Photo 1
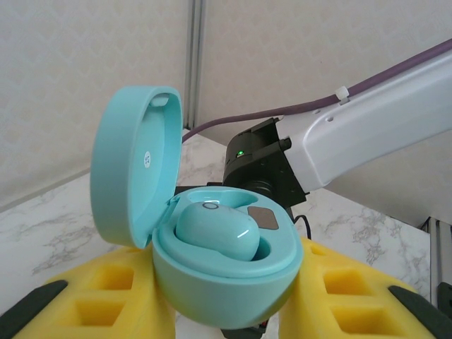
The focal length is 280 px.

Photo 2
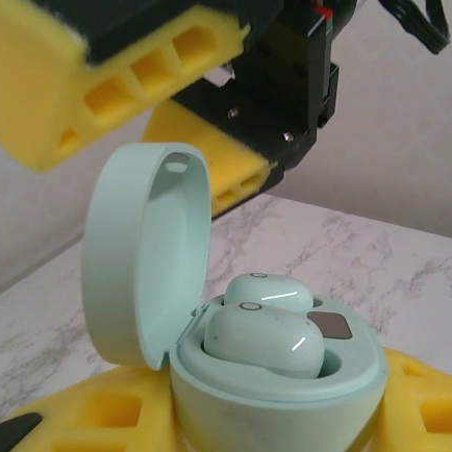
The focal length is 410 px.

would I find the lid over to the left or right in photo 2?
left
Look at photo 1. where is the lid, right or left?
left
